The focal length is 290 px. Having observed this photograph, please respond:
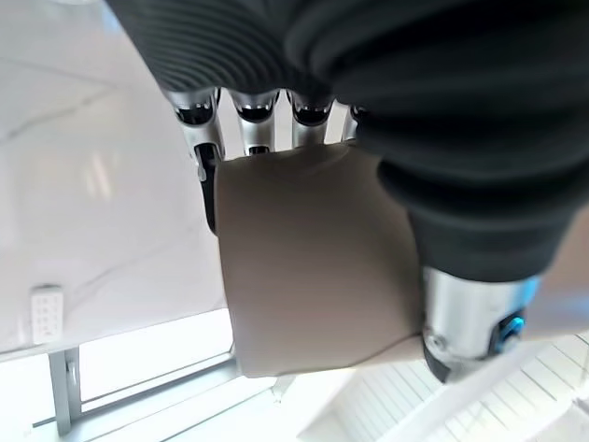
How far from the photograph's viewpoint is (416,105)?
48mm

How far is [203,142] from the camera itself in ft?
0.434

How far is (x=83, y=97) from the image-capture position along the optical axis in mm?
565

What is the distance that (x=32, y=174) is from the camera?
58.9 cm

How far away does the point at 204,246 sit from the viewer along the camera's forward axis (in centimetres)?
93.7

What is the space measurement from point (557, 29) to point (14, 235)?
34.04 inches

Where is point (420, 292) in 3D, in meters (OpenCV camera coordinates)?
(0.038, 0.022, 0.086)

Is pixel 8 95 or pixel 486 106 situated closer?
pixel 486 106

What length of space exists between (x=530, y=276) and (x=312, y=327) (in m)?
0.056

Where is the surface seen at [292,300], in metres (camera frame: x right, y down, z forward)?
(-0.001, 0.024, 0.088)

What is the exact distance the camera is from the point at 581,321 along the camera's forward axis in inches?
3.59

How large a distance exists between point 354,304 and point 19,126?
704mm

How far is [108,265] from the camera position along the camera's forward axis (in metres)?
0.795

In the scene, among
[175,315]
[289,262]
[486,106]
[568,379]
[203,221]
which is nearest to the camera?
[486,106]

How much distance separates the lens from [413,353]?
8.8 cm

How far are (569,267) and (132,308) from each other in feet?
3.504

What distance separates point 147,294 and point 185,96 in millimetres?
975

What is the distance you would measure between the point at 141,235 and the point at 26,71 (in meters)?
0.409

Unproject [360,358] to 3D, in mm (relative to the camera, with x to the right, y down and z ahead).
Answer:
(20, 42, 86)

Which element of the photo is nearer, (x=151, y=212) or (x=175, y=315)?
(x=151, y=212)

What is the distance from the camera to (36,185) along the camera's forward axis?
0.605 meters

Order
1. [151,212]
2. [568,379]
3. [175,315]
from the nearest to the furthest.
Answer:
[151,212] → [175,315] → [568,379]

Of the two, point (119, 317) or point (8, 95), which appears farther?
point (119, 317)
